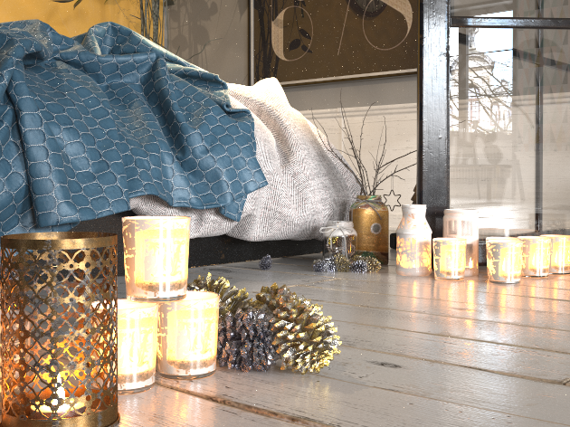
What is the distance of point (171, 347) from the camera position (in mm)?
967

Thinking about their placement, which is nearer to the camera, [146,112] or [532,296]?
[532,296]

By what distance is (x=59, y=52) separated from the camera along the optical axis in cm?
205

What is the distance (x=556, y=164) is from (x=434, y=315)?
0.90 m

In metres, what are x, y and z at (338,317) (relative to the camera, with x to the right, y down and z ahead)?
(0.09, 0.18, 1.40)

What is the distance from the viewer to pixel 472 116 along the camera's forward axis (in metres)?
2.11

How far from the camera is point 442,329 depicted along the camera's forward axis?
4.22 ft

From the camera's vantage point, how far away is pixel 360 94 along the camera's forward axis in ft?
12.9

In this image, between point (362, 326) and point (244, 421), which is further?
point (362, 326)

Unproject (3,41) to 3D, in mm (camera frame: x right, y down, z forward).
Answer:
(-584, -358, 1669)

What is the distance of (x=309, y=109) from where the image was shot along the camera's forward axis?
414cm

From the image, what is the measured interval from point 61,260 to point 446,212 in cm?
93

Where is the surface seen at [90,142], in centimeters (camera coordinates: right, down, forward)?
(-43, -16, 178)

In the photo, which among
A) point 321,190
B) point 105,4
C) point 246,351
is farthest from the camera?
point 105,4

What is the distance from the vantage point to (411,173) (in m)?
3.75

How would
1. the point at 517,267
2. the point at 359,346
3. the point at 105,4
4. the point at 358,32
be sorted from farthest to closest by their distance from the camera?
the point at 105,4 > the point at 358,32 > the point at 517,267 > the point at 359,346

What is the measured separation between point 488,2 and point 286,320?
1411 millimetres

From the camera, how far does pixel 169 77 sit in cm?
209

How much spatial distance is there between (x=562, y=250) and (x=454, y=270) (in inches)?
12.1

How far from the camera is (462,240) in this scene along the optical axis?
189cm

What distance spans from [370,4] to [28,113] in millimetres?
2523

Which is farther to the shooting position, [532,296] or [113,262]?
[532,296]

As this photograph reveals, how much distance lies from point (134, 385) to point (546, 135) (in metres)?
1.55
